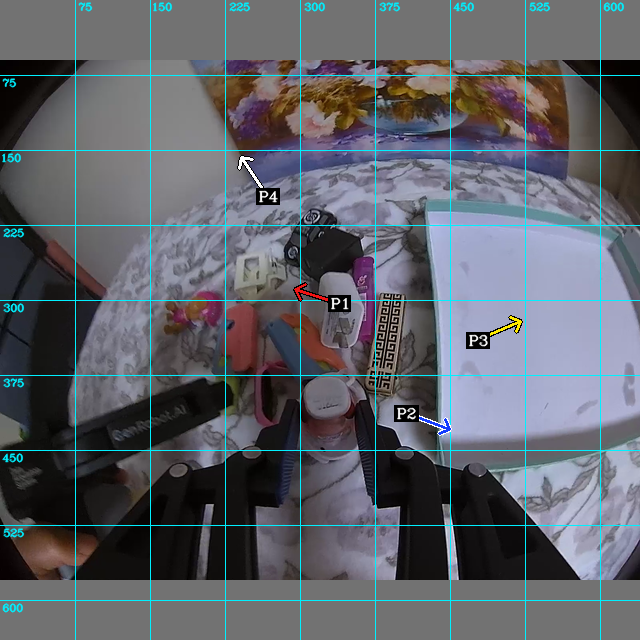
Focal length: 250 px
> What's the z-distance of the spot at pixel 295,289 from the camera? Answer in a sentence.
Seen from the camera, the spot at pixel 295,289 lies at a depth of 243 mm.
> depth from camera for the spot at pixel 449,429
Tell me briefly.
The spot at pixel 449,429 sits 146 mm from the camera.
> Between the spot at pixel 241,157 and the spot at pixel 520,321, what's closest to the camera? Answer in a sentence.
Checking the spot at pixel 241,157 against the spot at pixel 520,321, the one with less depth is the spot at pixel 520,321.
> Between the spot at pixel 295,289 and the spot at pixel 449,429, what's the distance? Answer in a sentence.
In the real scene, the spot at pixel 295,289 and the spot at pixel 449,429 are separated by 189 mm, point to point.
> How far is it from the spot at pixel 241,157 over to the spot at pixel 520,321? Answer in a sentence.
As the crow flies, the spot at pixel 241,157 to the spot at pixel 520,321 is 548 mm.
